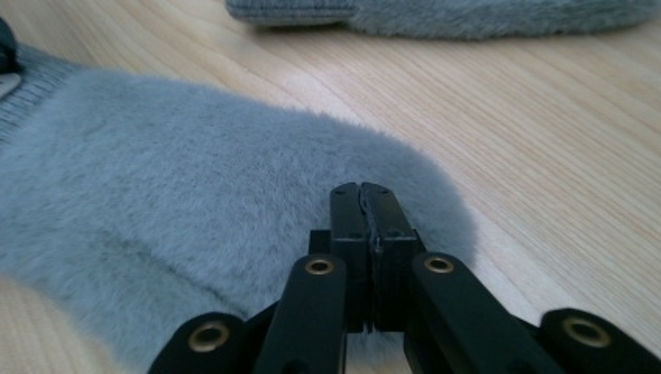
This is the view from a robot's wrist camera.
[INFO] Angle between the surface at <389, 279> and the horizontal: 29 degrees
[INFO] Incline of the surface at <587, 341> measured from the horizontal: 50 degrees
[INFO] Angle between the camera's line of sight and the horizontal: 65 degrees
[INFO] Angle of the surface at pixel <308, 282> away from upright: 47 degrees
